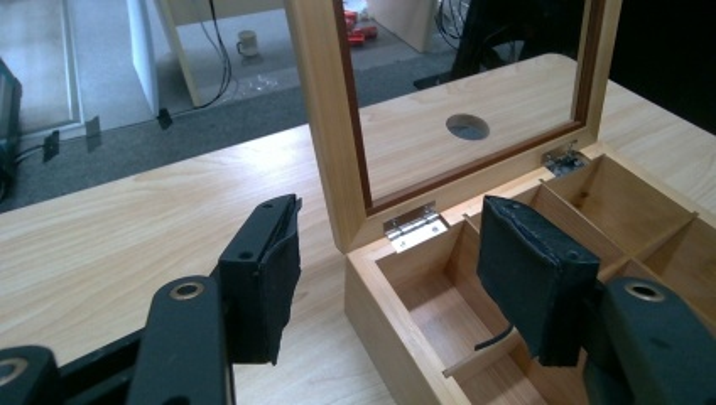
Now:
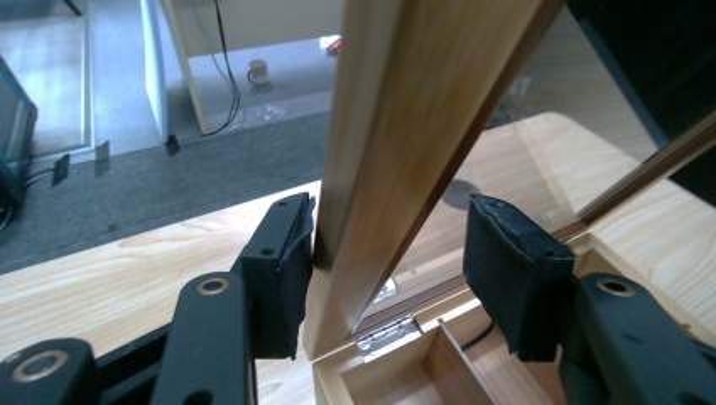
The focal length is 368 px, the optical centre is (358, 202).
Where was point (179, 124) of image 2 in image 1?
[170, 97]
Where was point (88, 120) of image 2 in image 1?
[75, 96]
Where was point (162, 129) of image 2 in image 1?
[153, 102]
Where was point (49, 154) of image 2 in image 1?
[38, 130]
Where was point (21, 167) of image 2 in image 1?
[10, 144]
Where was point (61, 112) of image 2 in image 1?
[46, 88]
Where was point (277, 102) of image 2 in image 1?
[269, 73]
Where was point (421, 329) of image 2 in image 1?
[447, 222]
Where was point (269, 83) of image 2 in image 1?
[259, 55]
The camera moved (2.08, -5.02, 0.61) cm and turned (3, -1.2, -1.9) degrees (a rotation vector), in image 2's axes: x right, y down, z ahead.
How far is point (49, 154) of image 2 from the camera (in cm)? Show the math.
Match in image 1: (38, 130)
Lens distortion: small
Corrected for the turn = (38, 130) rotated by (-3, 1.2, 1.9) degrees = (56, 141)
Disparity in y = 141 - 154 = -13 px
Pixels from centre = 141 - 202 = -61 px
Depth = (focal length · move down - pixels from centre · move ahead) / disparity = (368 · (-5.02) - (-61) · 0.61) / (-13) = (-1847.36 - (-37.21)) / (-13) = -1810.15 / (-13) = 139.2 cm
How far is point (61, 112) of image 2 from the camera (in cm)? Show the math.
Match in image 1: (46, 88)
Lens distortion: small
Corrected for the turn = (46, 88) rotated by (-3, 1.2, 1.9) degrees = (67, 101)
Disparity in y = 101 - 112 = -11 px
Pixels from centre = 101 - 202 = -101 px
Depth = (focal length · move down - pixels from centre · move ahead) / disparity = (368 · (-5.02) - (-101) · 0.61) / (-11) = (-1847.36 - (-61.61)) / (-11) = -1785.75 / (-11) = 162.3 cm
